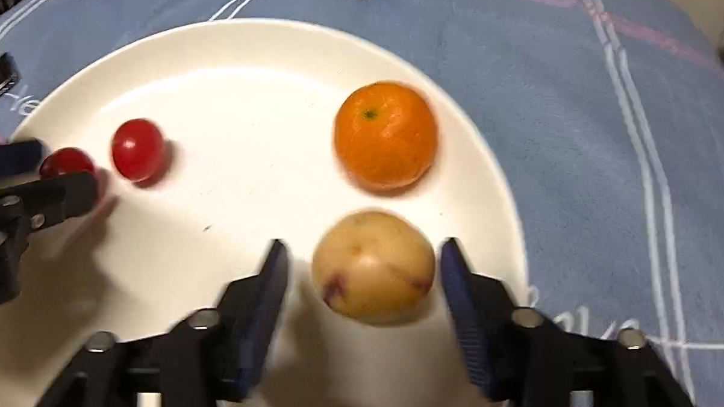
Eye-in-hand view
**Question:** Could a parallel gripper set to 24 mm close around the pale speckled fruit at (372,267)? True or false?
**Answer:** false

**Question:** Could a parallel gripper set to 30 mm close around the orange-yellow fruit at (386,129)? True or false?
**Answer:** false

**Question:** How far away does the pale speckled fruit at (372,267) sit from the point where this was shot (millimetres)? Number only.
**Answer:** 102

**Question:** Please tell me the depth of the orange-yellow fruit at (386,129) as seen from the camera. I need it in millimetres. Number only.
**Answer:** 138

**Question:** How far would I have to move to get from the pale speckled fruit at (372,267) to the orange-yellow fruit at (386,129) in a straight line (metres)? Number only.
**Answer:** 0.055

